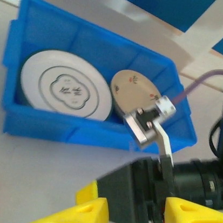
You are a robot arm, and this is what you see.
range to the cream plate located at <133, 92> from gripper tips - 0.443 m
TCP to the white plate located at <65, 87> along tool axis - 0.329 m
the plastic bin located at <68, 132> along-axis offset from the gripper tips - 0.237 m
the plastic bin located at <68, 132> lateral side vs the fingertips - Left
